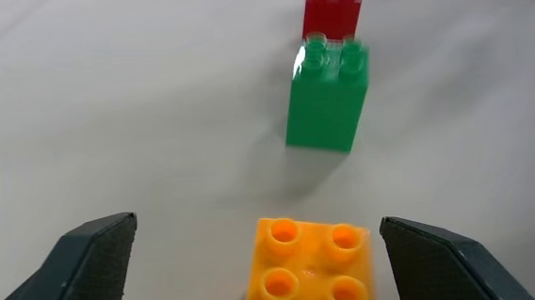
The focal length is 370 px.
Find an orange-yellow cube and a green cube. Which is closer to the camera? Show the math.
Orange-yellow cube: pixel (310, 299), depth ≈ 9.3 cm
Green cube: pixel (329, 89), depth ≈ 16.1 cm
Compare the depths: 9.3 < 16.1
Answer: orange-yellow cube
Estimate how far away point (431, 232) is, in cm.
8.3
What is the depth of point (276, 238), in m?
0.107
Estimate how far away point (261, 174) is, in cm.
17.6
